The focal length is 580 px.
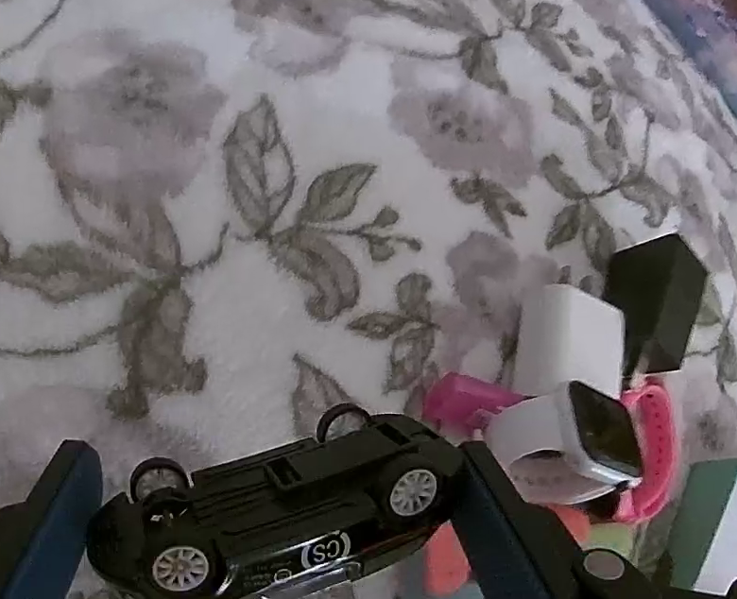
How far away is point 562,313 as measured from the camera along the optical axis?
20.6cm

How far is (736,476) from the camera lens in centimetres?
22.7

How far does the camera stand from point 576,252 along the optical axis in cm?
25.1

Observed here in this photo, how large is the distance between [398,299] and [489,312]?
0.133 feet

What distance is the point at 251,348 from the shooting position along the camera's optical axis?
0.581 feet

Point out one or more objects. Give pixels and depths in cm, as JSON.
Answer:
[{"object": "black toy car", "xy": [271, 528], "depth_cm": 9.6}]

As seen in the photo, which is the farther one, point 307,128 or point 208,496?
point 307,128

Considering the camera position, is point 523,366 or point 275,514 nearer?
point 275,514

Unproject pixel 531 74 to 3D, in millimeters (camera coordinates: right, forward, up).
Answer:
(86, 271, 112)

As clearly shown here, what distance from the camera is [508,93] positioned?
0.259 m

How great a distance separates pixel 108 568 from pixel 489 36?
0.904 feet

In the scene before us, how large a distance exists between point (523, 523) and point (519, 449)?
0.304ft

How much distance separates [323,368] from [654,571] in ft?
0.639

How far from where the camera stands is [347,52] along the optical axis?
22.1cm

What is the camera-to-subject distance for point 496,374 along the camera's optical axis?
216mm

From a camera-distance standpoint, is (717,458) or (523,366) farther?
(717,458)

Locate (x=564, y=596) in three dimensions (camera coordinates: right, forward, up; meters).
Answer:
(0.029, 0.070, -0.040)

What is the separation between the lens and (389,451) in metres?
0.110
